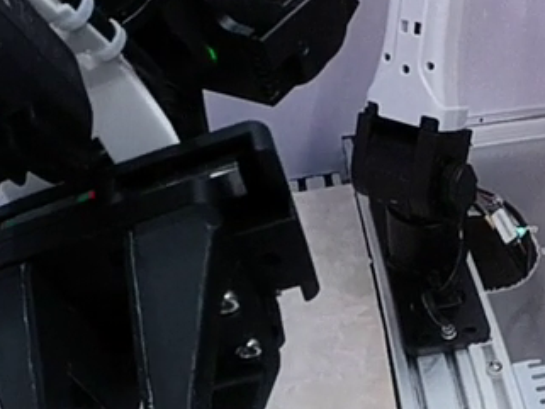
**Question:** Pixel 182,168 — depth? Measure in cm. Leave out the unit.
**Answer:** 15.3

**Question:** camera distance: pixel 231,364 less than pixel 48,141? True or false?
**Answer:** False

**Question:** Distance of pixel 177,355 from the lens? Measure in cm. Leave out the unit.
**Answer:** 11.8

**Question:** How far off is pixel 124,367 from whoever took this picture? Measure in cm. Leave out the unit.
**Answer:** 16.2

**Question:** Tell me: pixel 248,229 or pixel 214,44, which is nearer the camera?
**Answer:** pixel 248,229

**Question:** How far apart, point to point, are pixel 231,364 and pixel 214,44? Measure in cm. Leave out the unit.
**Answer:** 12.8

